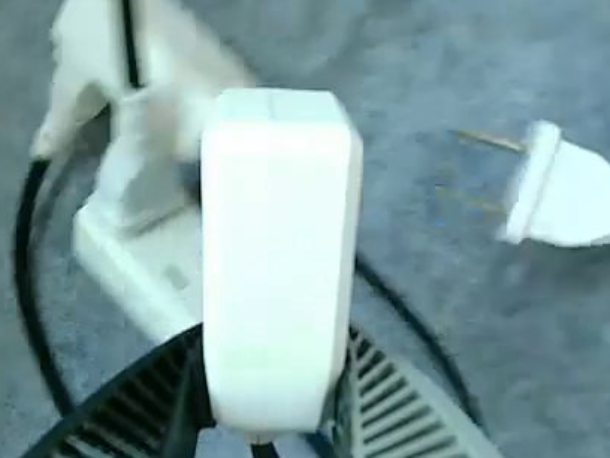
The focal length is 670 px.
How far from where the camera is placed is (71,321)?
20.8 cm

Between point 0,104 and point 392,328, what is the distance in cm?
13.5

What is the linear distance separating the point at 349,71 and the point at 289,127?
7.7 centimetres

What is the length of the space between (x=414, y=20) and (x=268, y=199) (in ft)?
0.274

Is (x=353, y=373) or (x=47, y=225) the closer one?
(x=353, y=373)

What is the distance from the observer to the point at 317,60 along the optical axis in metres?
0.171

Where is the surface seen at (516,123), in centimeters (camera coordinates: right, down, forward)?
(4.8, -2.4, 15.9)

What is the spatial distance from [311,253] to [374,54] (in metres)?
0.081

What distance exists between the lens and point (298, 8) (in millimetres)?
170

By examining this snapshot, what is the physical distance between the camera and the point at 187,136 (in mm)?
167

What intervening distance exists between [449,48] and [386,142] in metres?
0.026

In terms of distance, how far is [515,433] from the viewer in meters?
0.169

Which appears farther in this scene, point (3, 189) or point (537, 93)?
point (3, 189)

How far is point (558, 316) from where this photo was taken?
6.39 inches

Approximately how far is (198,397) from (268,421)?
0.013 m

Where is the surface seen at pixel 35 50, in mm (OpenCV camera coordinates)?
(-79, -52, 196)

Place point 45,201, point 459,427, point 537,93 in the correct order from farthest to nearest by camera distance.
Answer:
point 45,201
point 537,93
point 459,427

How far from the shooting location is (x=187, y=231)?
0.183m

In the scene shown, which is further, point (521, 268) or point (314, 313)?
point (521, 268)

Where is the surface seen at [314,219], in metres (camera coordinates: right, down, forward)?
(0.001, -0.001, 0.100)

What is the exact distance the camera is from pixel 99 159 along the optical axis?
0.639ft

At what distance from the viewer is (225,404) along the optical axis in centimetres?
11.2

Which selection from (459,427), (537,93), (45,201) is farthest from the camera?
(45,201)
